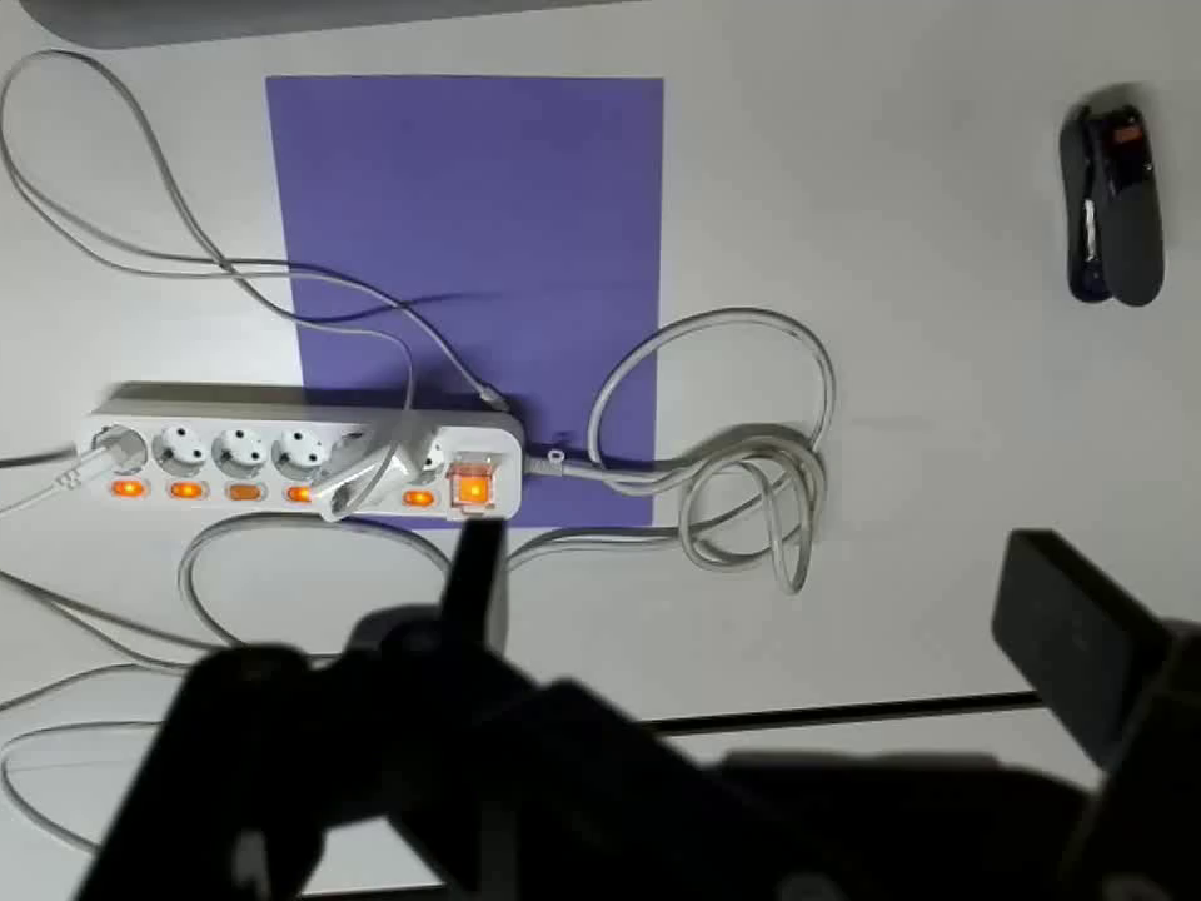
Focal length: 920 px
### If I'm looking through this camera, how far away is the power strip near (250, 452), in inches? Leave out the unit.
26.1

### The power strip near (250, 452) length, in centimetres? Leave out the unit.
31.0

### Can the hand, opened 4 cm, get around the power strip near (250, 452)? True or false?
False

